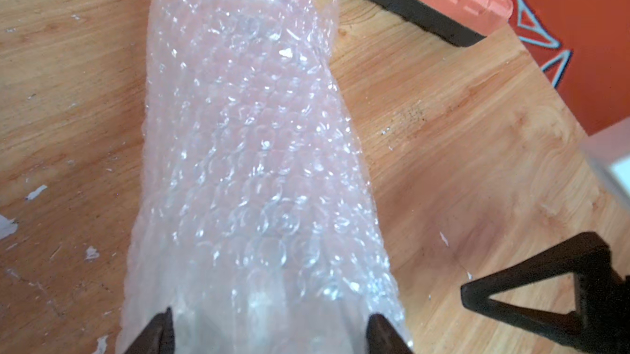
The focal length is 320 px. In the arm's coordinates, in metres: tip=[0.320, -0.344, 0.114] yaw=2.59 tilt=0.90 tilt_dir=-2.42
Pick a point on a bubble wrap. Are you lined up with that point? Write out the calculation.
Bubble wrap: at (258, 250)
Going straight down, the gripper lands at: (211, 309)
Gap right in the image ≈ -0.002 m
Gap up in the image ≈ 0.022 m
Image right, in the arm's axes = (cos(yaw), sin(yaw)) = (cos(2.59), sin(2.59)) = (-0.852, 0.524)
Image up, in the arm's axes = (-sin(yaw), cos(yaw)) = (-0.524, -0.852)
Move = gap right × image right + gap up × image up = -0.002 × (-0.852, 0.524) + 0.022 × (-0.524, -0.852) = (-0.010, -0.020) m
Target = tip + move = (0.320, -0.344) + (-0.010, -0.020) = (0.310, -0.364) m
Distance to move = √((-0.010)² + (-0.020)²) = 0.022 m
Lined up (within 0.02 m)? 0.022 ≥ 0.02, so no
